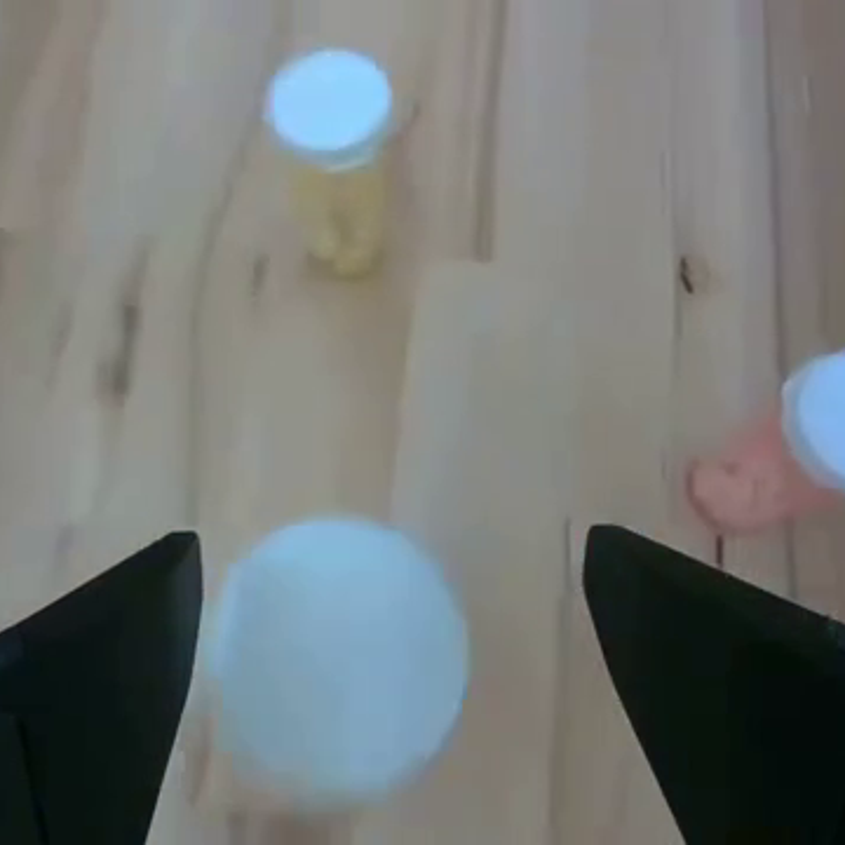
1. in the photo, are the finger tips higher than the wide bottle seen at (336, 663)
Yes.
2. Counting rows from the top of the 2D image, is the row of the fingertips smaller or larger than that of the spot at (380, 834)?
The row number is smaller for the fingertips.
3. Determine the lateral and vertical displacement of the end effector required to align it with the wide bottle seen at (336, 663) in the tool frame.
The gripper should go 0.7 centimetres left and 2.4 centimetres down.
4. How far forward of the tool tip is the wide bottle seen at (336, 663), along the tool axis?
That'd be 0.9 centimetres.
